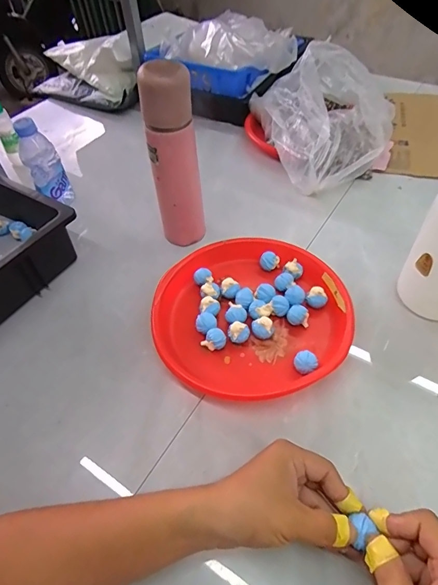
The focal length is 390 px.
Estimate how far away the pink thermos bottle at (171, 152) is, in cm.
53.9
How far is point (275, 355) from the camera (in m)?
0.499
